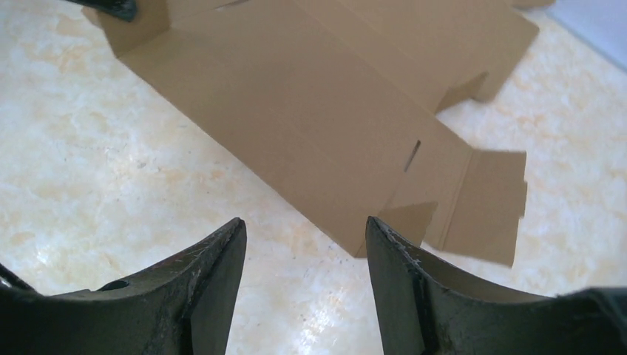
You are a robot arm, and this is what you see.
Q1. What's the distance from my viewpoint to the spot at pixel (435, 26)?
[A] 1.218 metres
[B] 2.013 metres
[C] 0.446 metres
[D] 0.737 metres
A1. C

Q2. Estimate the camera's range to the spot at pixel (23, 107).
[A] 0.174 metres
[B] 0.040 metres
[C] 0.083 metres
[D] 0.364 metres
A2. D

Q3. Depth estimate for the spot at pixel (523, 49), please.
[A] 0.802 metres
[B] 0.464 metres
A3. B

